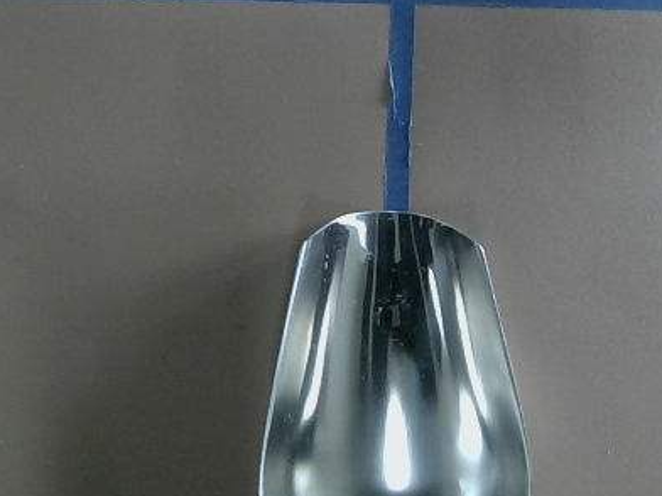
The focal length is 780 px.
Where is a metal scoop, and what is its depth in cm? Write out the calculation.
Position in the image: (394, 485)
Endpoints: (269, 414), (519, 414)
Span in pixels = 519 - 269 = 250 px
Actual span ~ 9.4 cm
Distance = focal length * actual span / span in pixels = 780 * 9.4 / 250 = 29.3 cm
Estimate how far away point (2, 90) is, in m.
0.318
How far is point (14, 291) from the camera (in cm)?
31.9
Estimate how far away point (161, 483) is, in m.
0.320
